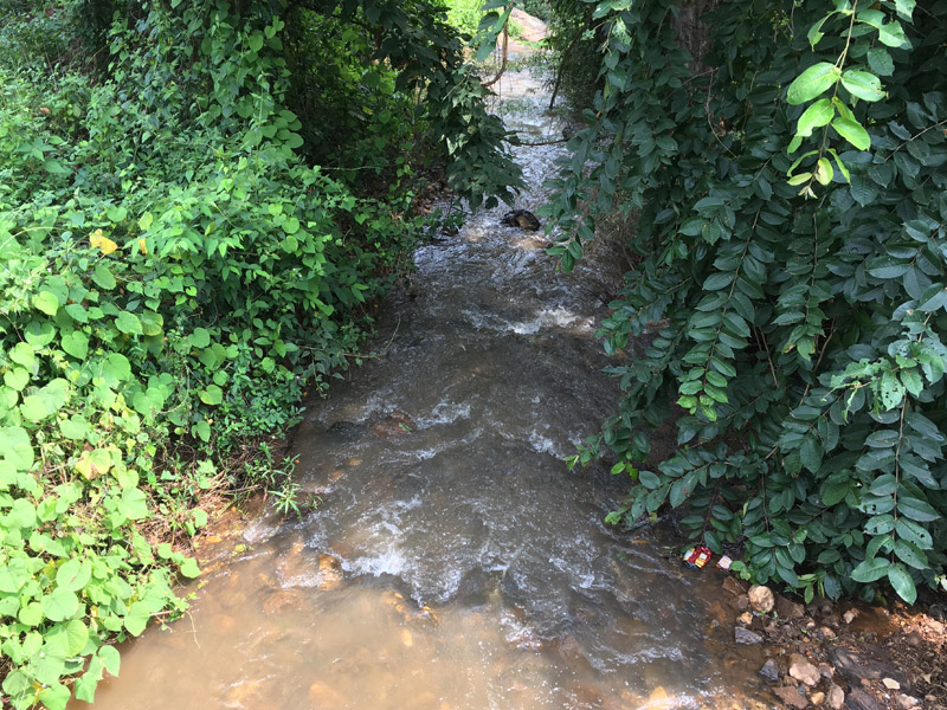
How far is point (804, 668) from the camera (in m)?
2.53
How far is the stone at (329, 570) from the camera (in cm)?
307.8
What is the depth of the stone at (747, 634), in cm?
271.3
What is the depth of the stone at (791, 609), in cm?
276.8
